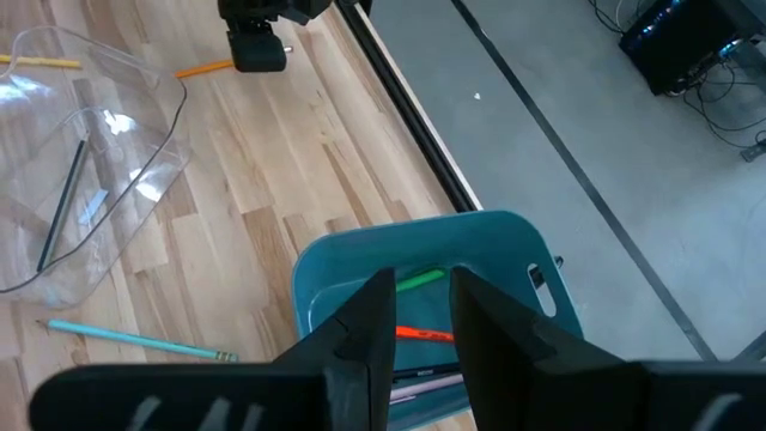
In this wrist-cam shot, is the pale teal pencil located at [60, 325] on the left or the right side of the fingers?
My answer: left.
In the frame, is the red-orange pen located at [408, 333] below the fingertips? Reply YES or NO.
YES.
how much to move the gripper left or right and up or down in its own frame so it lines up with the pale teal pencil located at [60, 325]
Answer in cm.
You'd move 32.9cm left and 17.1cm down.
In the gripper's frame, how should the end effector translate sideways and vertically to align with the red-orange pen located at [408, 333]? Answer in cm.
Shift 1.1cm right and 23.6cm down.
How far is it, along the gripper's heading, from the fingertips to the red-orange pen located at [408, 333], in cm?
28.8cm along the approach axis.
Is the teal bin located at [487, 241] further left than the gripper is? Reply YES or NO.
NO
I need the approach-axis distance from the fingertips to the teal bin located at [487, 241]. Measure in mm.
Approximately 336mm.
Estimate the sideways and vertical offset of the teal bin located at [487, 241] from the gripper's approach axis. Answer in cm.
Go 10.7cm right and 13.8cm down.
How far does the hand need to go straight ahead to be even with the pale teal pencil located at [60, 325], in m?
0.213m forward.
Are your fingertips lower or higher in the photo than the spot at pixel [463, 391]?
The fingertips are higher in the photo.
